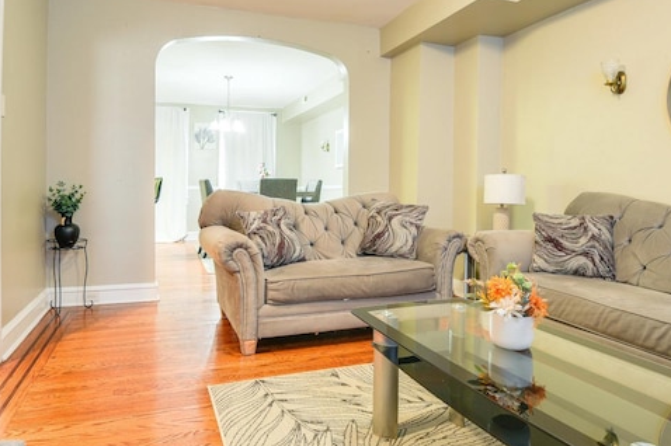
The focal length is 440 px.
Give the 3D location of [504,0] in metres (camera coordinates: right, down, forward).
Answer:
(1.21, -1.60, 3.22)

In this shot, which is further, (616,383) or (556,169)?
(556,169)

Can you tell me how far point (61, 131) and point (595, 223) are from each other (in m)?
3.90

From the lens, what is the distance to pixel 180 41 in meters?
3.78

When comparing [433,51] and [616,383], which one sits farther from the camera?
[433,51]

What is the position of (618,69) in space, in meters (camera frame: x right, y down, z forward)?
(1.88, -1.03, 3.04)

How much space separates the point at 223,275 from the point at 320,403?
113 centimetres

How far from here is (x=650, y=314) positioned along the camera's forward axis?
1.94 m

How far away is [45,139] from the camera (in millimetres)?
3326

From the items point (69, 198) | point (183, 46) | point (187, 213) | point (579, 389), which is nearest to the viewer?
point (579, 389)

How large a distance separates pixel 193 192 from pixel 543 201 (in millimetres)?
6259

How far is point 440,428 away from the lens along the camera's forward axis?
1.76m

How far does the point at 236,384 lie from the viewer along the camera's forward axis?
2108 millimetres

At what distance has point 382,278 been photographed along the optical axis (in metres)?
2.76

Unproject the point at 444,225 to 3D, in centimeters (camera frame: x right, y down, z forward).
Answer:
(102, 2, 425)

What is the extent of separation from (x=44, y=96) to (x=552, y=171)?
4024 millimetres

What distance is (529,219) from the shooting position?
379 cm

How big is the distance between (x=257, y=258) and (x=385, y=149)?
245 cm

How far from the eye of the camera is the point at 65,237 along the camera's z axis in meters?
3.18

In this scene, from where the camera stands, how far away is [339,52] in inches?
169

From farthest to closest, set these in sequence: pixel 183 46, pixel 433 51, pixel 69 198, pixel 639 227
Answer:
pixel 183 46
pixel 433 51
pixel 69 198
pixel 639 227

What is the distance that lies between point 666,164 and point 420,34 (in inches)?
82.0

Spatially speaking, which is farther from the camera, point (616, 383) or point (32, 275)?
point (32, 275)
